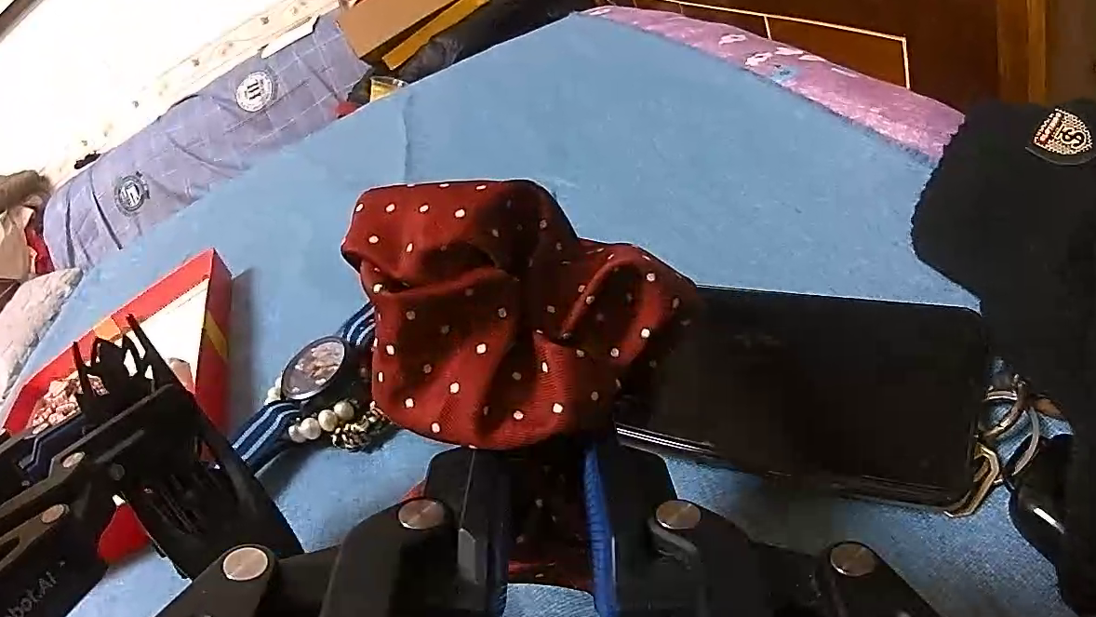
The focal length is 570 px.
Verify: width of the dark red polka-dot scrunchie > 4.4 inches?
No
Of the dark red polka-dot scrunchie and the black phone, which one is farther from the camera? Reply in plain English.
It's the black phone.
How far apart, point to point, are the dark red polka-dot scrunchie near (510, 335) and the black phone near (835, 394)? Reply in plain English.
My estimate is 5 inches.
